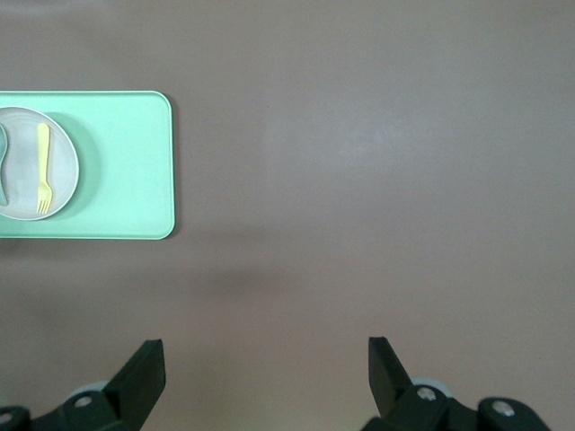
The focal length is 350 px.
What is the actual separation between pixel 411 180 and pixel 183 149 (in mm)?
412

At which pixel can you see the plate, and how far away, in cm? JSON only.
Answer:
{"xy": [64, 165], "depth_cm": 63.2}

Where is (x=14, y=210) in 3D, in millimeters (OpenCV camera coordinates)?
(-509, -12, 638)

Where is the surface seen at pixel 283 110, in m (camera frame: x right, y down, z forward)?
(-0.011, -0.187, 0.614)

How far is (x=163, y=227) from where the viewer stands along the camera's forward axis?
642 millimetres

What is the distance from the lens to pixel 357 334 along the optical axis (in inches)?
25.85

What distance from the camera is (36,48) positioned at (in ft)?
2.019

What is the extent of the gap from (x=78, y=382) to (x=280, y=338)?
417 millimetres

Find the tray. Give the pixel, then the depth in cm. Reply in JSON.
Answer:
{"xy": [125, 179], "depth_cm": 63.5}

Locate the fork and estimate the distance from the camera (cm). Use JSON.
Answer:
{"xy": [43, 171], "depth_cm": 63.2}

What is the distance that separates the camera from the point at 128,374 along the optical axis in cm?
11.9

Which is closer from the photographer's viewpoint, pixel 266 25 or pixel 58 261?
pixel 266 25

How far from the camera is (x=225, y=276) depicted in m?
0.653

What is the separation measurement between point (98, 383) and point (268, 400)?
34.0 centimetres

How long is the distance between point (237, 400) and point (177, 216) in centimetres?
38.1

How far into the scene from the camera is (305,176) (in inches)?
24.65

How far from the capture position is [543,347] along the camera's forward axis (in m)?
0.647

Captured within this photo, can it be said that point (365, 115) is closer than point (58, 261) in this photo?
Yes

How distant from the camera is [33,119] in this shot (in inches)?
24.45
